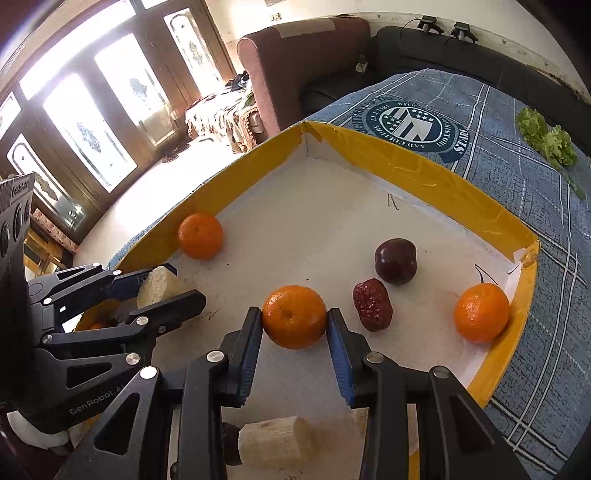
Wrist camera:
<question>How far does pixel (354,225) lie from the point of view of this shot?
[a] 27.6 cm
[b] 16.5 cm</question>
<answer>[b]</answer>
<question>How far does pixel (273,327) lie from the point of view of this shot?
[a] 3.0 cm
[b] 11.2 cm
[c] 21.4 cm
[d] 5.8 cm</question>
<answer>[b]</answer>
<question>How far does pixel (238,443) lie from the point of view of this shot?
[a] 8.2 cm
[b] 5.4 cm</question>
<answer>[a]</answer>
<question>How far does pixel (124,131) lie from the point of view of this shot?
[a] 109.6 cm
[b] 184.4 cm
[c] 310.3 cm</question>
<answer>[b]</answer>
<question>How far does pixel (374,281) lie from the point of view of this shot?
[a] 12.3 cm
[b] 18.5 cm</question>
<answer>[a]</answer>
